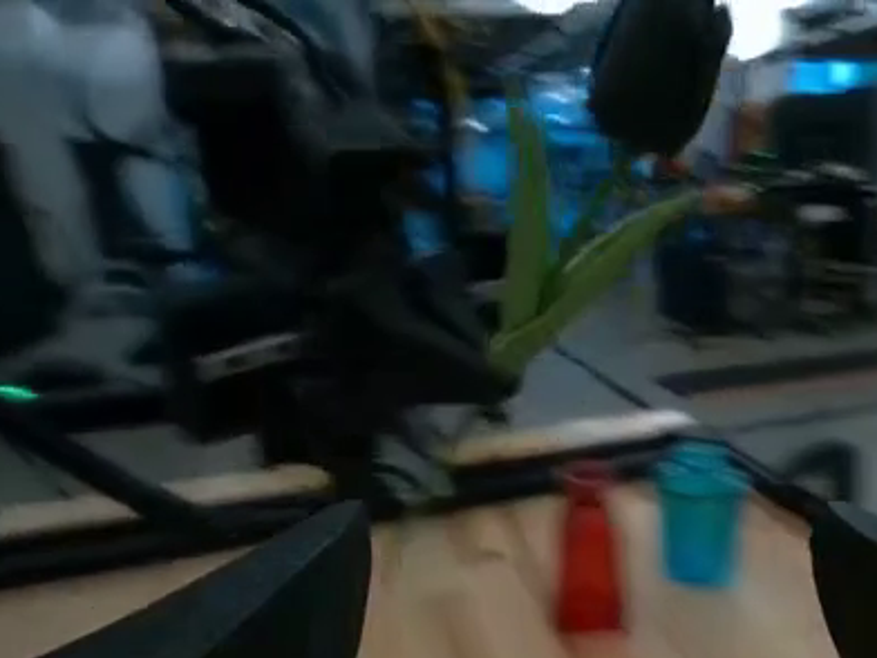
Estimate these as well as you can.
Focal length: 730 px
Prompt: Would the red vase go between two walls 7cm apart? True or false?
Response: true

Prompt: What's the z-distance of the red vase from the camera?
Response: approximately 47.2cm

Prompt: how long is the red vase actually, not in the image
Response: approximately 11.3cm

